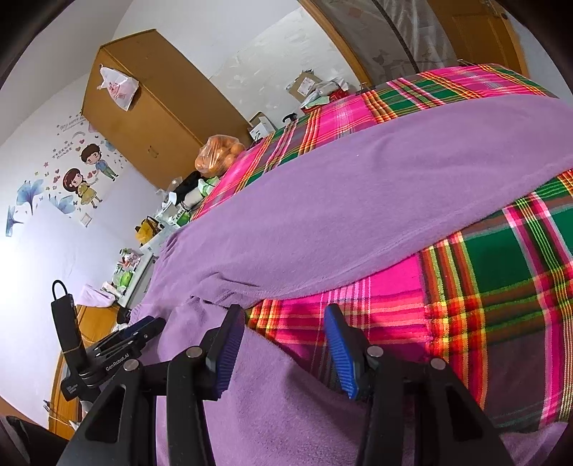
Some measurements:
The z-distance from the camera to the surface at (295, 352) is 127 mm.
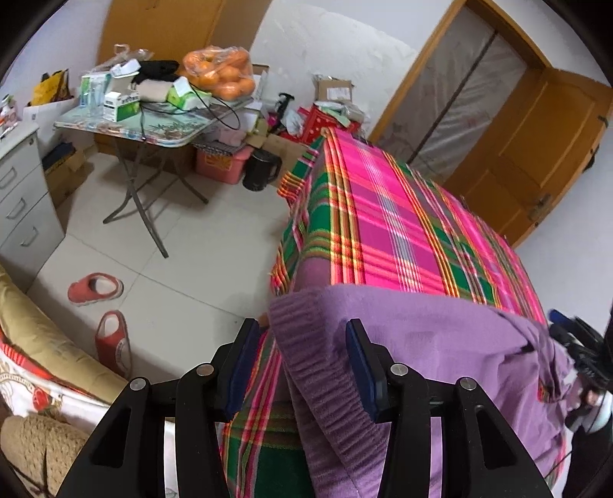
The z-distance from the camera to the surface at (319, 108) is 1089 mm.
